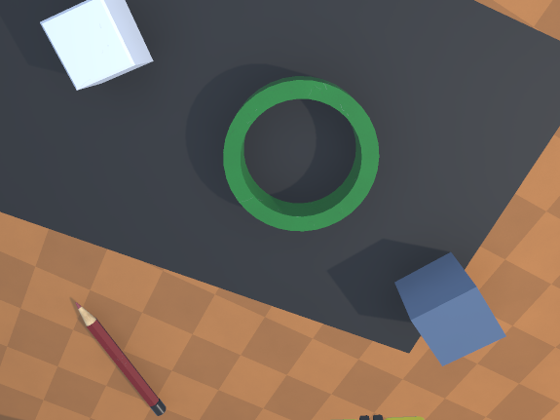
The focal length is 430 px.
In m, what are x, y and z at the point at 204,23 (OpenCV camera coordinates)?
(-0.046, -0.113, 0.262)

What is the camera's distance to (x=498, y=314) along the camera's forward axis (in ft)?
1.115

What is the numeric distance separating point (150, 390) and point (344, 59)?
1.012 feet

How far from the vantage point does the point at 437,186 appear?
30.0 centimetres

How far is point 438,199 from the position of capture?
30.3 cm

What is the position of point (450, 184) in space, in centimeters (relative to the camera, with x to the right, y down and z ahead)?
(11.8, -1.7, 29.9)

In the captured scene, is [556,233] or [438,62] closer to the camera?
[438,62]

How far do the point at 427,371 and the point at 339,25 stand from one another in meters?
0.282

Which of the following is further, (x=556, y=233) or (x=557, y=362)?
(x=557, y=362)

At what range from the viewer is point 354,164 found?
0.292 meters

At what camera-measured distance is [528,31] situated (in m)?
0.262

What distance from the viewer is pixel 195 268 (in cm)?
32.8

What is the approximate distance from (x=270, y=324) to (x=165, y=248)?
0.105 m

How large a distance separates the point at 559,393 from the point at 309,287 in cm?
24.1

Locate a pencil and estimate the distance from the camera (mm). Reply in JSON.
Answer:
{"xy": [122, 362], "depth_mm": 353}

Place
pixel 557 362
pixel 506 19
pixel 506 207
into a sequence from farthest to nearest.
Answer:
pixel 557 362 > pixel 506 207 > pixel 506 19

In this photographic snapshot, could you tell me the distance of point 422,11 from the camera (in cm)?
25.8

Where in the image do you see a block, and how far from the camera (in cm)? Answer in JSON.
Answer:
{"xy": [96, 40], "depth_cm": 23.1}

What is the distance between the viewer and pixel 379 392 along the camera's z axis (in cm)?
37.3

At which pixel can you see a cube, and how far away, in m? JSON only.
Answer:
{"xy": [448, 310], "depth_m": 0.283}
